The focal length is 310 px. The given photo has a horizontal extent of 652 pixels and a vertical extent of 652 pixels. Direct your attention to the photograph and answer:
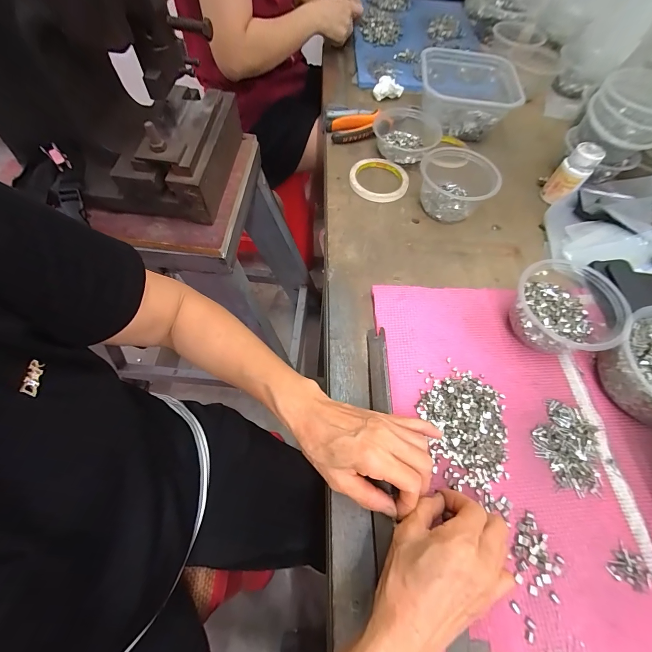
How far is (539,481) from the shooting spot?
307mm

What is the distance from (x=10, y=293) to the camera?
18.2 centimetres

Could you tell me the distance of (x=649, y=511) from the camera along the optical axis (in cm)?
30.0

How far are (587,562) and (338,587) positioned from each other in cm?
22.8

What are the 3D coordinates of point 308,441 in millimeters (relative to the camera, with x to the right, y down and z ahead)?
(-16, 103, 274)

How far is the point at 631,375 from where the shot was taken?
12.60 inches

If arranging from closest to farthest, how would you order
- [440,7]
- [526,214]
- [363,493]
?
[363,493] → [526,214] → [440,7]

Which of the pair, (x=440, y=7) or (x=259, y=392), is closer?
(x=259, y=392)

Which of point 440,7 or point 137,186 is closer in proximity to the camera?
point 137,186

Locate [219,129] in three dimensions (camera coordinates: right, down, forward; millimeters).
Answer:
(-167, -309, 489)

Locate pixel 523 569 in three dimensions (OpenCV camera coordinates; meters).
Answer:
(0.175, 0.216, 0.270)

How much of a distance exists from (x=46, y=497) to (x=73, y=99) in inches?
19.45

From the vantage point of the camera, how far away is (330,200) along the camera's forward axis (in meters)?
0.493

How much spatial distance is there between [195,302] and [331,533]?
0.921 feet

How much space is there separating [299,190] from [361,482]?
1.073 meters

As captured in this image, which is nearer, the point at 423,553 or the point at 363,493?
the point at 423,553

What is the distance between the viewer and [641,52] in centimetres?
49.1

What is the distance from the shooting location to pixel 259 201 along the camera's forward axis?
717 mm

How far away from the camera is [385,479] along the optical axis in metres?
0.253

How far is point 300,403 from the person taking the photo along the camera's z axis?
0.291 meters

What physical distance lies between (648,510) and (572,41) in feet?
2.932

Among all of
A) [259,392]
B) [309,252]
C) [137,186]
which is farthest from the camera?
[309,252]

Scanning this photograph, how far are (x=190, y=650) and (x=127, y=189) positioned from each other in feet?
2.088
